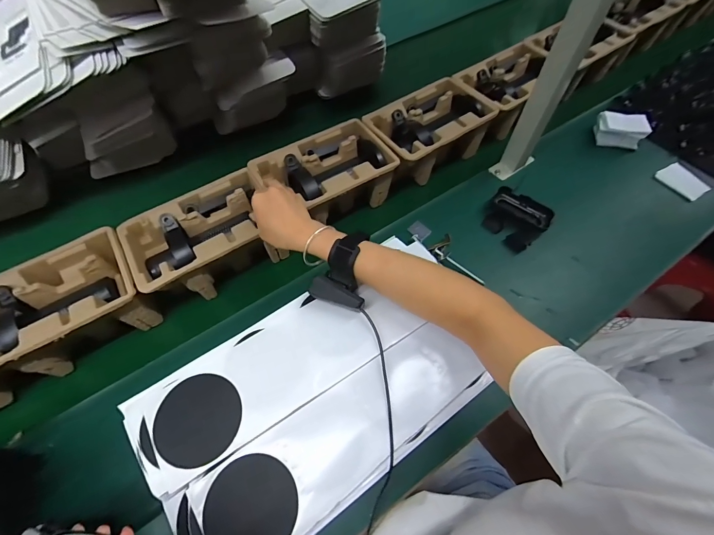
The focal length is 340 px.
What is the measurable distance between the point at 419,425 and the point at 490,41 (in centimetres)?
139.0

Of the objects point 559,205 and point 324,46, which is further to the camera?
point 559,205

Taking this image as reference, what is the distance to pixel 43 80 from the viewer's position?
0.579 meters

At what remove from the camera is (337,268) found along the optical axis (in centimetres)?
41.3

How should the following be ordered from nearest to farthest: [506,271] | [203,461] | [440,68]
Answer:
1. [203,461]
2. [506,271]
3. [440,68]

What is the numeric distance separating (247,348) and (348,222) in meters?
0.327

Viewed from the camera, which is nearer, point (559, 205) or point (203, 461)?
point (203, 461)

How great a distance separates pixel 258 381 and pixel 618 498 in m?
0.337

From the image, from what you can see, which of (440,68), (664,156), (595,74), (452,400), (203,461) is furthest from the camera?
(440,68)

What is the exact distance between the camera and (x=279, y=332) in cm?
42.9

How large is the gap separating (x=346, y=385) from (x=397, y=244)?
0.211m

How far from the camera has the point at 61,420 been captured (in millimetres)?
464

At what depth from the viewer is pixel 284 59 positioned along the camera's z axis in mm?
739

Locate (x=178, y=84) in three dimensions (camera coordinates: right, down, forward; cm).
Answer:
(-35.7, -36.5, 66.9)

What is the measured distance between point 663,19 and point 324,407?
1.135 m

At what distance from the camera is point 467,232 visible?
24.08 inches

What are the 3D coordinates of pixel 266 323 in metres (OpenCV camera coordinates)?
(-0.117, 0.073, 0.433)

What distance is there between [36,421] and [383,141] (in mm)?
688

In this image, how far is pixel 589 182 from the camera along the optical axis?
76.8 cm

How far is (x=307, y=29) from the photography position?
0.719 m

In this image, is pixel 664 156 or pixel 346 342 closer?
pixel 346 342

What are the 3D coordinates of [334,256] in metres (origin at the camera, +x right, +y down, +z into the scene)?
(-0.027, -0.013, 0.409)

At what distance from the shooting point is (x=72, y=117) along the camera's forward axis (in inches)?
26.55
